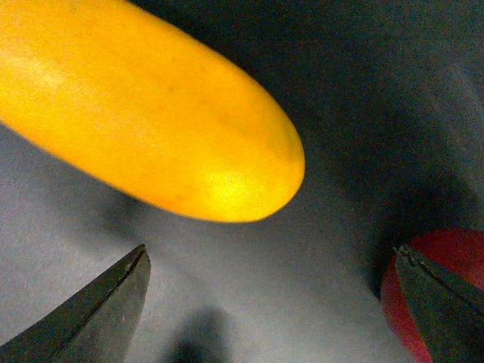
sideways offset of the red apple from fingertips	Right by 91 mm
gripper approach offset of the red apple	30 mm
